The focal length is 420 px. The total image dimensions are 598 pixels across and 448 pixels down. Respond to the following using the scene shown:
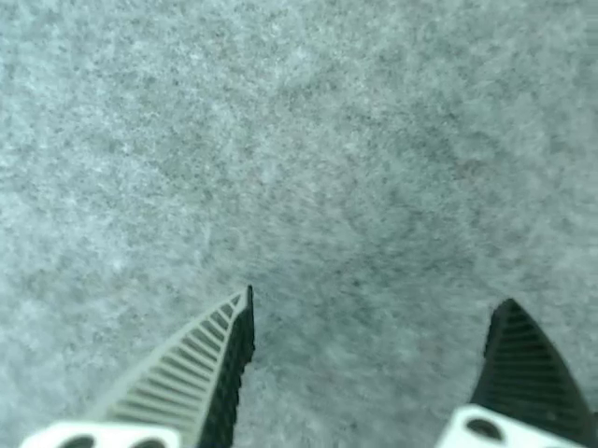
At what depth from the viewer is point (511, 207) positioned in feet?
0.479

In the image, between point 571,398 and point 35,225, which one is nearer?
point 571,398

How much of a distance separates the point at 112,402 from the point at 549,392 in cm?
8.3

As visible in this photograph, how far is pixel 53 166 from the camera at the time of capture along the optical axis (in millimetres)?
122

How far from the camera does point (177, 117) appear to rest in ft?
0.410

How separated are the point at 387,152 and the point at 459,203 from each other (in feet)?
0.101

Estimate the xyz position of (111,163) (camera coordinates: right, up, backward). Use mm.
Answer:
(-54, 18, -124)

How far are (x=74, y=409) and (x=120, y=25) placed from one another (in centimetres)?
11.5

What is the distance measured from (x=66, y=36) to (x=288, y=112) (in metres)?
0.065

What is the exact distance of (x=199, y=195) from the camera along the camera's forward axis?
0.129 metres

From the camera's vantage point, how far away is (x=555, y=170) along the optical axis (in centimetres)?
14.7

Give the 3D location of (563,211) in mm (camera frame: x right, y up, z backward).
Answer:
(94, 4, -150)

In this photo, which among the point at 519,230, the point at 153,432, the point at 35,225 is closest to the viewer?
the point at 153,432

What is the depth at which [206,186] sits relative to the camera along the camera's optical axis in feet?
0.422

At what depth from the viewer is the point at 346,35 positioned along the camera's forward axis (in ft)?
0.427

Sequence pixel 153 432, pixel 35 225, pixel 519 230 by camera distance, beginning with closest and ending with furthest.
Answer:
1. pixel 153 432
2. pixel 35 225
3. pixel 519 230

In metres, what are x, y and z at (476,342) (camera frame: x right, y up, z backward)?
(0.063, -0.042, -0.150)

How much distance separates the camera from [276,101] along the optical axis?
0.129m

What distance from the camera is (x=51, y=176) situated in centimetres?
12.2

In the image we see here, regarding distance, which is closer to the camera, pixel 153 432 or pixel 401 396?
pixel 153 432

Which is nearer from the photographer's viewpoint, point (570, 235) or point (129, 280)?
point (129, 280)

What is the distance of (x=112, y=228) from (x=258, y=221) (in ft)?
0.142

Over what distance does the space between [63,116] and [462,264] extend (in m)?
0.134
